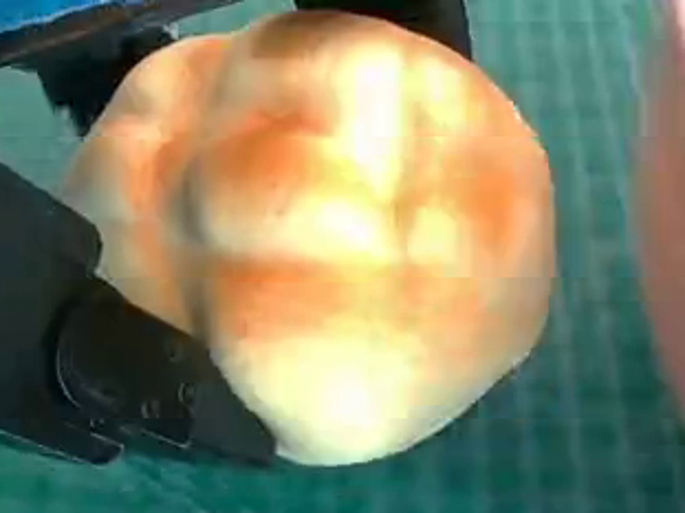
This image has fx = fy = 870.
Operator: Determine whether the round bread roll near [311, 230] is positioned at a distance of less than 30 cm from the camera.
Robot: Yes.
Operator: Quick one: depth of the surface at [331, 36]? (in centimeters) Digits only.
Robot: 12
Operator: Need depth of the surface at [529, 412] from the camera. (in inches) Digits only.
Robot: 7
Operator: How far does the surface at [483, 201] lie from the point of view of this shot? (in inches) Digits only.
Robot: 5
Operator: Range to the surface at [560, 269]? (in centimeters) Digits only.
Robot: 20
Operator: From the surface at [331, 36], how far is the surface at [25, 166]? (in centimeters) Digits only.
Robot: 12
